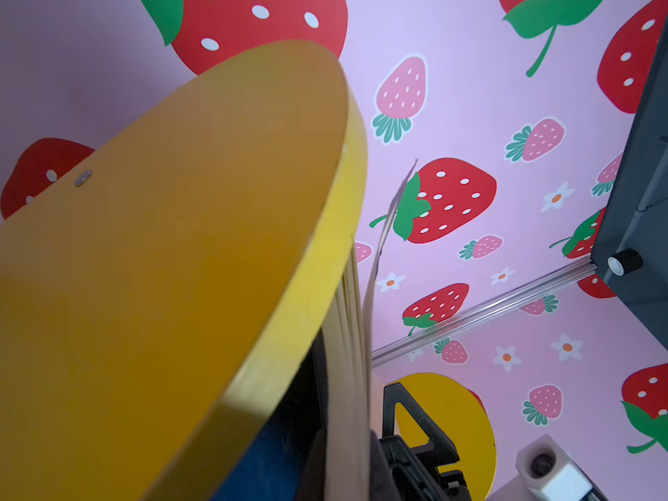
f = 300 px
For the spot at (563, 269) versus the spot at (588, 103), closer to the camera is the spot at (588, 103).
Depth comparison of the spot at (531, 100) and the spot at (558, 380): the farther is the spot at (558, 380).
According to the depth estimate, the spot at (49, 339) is 8.8 centimeters from the camera.
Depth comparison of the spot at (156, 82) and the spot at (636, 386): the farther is the spot at (636, 386).
